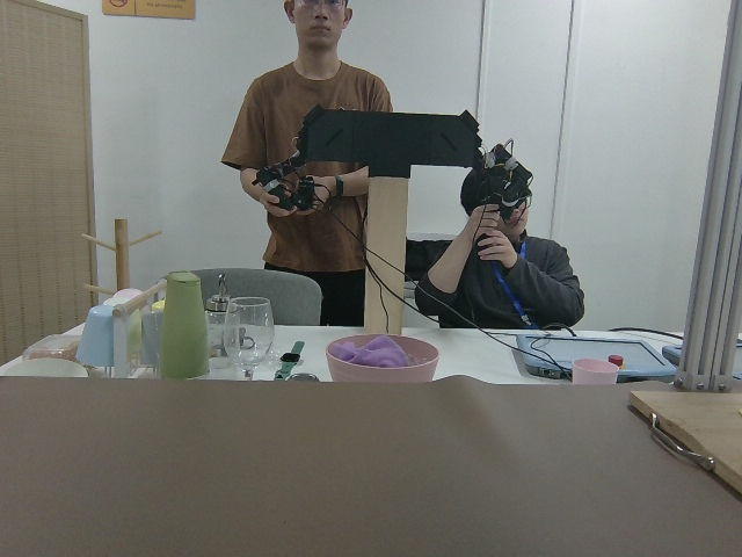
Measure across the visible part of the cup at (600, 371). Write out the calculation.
Real size ≈ 7.3 cm
Edge pixels: (572, 371), (617, 371)
Size in the image = 617 - 572 = 45 px
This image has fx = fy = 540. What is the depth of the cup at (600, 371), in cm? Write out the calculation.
Distance from the camera = focal length × real size / size in the image = 540 × 7.3 / 45 = 87.6 cm
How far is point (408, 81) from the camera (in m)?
2.50
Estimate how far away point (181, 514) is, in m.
0.44
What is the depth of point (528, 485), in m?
0.50
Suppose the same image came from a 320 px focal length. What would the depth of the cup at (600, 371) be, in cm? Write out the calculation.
Distance from the camera = focal length × real size / size in the image = 320 × 7.3 / 45 = 51.9 cm
